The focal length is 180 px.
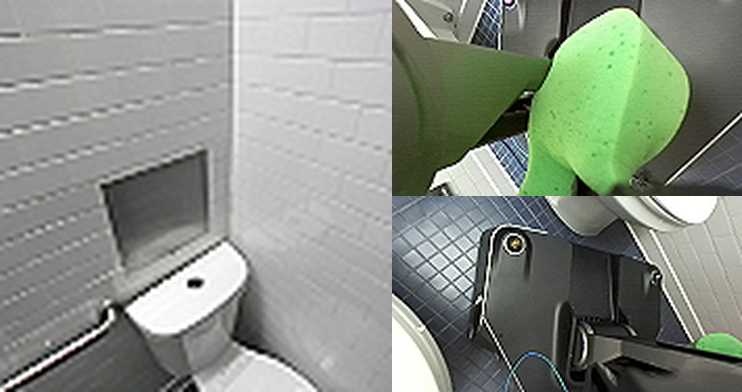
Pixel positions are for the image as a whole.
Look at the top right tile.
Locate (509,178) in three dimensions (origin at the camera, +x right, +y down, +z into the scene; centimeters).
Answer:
(-30.4, 45.7, 105.5)

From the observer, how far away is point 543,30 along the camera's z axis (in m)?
0.493

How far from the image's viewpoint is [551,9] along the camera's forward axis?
0.477 m

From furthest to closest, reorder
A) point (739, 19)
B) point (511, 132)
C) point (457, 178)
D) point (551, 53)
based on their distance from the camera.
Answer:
1. point (457, 178)
2. point (551, 53)
3. point (739, 19)
4. point (511, 132)

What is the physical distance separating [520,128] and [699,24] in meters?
0.358

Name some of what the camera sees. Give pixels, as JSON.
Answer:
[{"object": "bright green sponge", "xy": [611, 105]}]

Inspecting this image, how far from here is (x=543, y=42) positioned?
1.619 feet

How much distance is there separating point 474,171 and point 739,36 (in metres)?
1.178

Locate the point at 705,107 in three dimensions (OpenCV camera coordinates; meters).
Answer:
(0.260, 0.014, 0.328)

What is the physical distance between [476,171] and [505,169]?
0.157 metres

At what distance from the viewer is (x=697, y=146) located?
0.340 meters

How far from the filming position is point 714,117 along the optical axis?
0.324 m

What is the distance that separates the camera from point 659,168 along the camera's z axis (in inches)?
14.84

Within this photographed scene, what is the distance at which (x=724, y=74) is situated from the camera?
1.019 ft

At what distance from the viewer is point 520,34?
0.537 metres

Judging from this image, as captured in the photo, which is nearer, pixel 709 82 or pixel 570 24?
pixel 709 82

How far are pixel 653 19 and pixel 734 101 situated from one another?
0.202 meters

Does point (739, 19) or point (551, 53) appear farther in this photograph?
point (551, 53)
